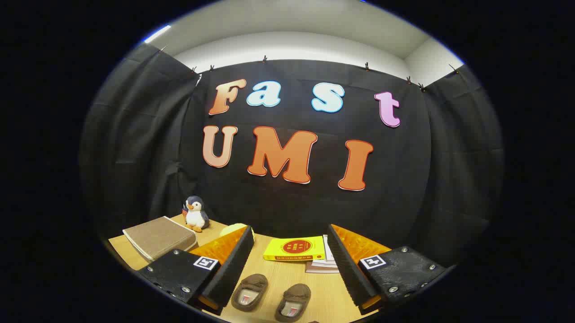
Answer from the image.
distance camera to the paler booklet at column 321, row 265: 19.0 inches
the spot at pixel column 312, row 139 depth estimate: 32.0 inches
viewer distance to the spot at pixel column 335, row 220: 31.4 inches
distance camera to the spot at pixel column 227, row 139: 36.6 inches
